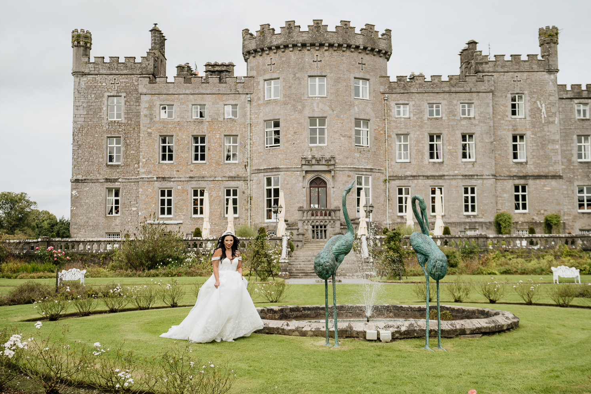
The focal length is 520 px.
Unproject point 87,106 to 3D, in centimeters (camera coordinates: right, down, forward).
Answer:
(-1325, -579, 3380)

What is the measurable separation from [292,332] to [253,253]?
33.4 feet

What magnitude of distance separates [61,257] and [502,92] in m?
27.7

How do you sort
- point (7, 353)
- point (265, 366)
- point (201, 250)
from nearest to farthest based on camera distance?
point (7, 353)
point (265, 366)
point (201, 250)

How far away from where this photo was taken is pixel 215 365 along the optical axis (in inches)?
284

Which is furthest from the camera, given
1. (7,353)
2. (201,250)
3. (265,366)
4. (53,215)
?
(53,215)

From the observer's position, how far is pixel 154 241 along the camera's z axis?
2305 centimetres

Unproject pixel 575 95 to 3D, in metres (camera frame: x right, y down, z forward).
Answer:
(18.81, -6.81, 34.18)

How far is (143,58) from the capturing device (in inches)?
1340

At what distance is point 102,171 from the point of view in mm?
33550

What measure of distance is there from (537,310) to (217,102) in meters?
25.4

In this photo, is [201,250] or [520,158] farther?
[520,158]

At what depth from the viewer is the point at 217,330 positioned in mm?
8959

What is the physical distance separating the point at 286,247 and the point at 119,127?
52.0ft

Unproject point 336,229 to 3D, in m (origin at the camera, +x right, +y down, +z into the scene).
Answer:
(2.29, 1.82, 28.69)

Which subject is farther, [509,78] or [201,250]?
[509,78]

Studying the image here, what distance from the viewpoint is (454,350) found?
26.7 ft

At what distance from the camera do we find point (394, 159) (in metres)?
32.9

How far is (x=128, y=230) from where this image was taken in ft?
108

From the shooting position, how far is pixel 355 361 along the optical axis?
24.5ft

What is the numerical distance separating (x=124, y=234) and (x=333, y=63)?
1685cm

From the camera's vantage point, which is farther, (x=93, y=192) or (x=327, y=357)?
(x=93, y=192)

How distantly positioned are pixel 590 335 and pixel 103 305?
11.7 metres
